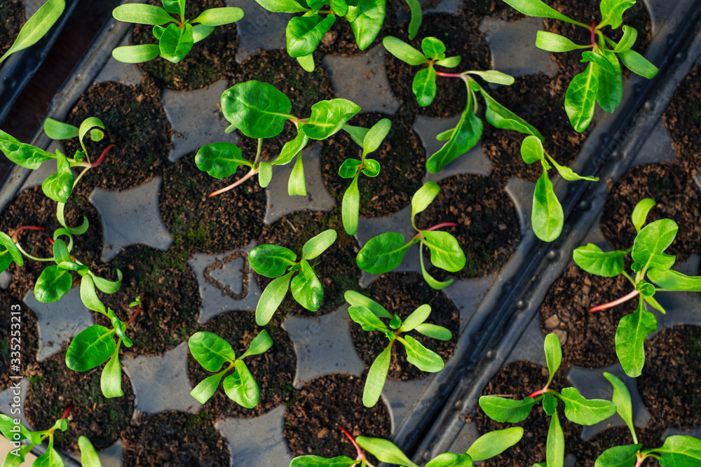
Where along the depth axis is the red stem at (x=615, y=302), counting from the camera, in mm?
Around 216mm.
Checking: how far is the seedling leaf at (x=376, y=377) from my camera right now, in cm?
Around 20.4cm.
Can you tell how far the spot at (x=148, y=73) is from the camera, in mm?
Around 220mm.
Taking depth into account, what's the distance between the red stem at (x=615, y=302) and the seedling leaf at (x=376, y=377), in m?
Around 0.096m.
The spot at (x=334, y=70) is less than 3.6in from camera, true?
No.
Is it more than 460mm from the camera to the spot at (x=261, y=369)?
No.
